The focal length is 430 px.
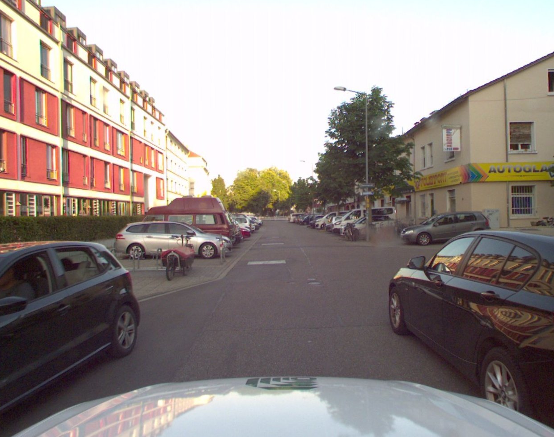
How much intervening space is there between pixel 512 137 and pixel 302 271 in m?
18.4

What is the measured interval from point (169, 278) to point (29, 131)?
72.4 feet

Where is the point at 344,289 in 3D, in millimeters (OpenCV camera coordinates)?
(1360, 1420, 8788)

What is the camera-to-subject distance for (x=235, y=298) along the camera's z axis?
318 inches

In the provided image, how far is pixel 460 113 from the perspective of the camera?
993 inches

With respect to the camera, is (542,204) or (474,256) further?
(542,204)

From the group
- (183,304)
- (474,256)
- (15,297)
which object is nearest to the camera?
(15,297)

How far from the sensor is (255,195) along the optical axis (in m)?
74.6

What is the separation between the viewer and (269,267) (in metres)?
13.0

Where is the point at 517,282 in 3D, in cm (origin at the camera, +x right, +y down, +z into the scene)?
(166, 44, 302)

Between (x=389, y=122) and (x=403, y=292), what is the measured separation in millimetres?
25108

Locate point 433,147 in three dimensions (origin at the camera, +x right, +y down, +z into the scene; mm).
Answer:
(10775, -4806, 29734)

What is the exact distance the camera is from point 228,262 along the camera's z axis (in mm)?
15234

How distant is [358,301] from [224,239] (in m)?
10.0

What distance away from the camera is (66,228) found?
18164 mm

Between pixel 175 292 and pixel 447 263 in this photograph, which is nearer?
pixel 447 263

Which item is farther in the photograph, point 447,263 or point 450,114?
point 450,114

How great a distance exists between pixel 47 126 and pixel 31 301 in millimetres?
30305

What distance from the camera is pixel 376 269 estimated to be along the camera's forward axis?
470 inches

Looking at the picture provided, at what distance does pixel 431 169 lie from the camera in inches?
1194

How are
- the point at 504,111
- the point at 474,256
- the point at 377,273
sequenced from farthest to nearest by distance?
the point at 504,111, the point at 377,273, the point at 474,256

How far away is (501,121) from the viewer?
23.9m

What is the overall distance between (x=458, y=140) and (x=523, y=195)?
183 inches
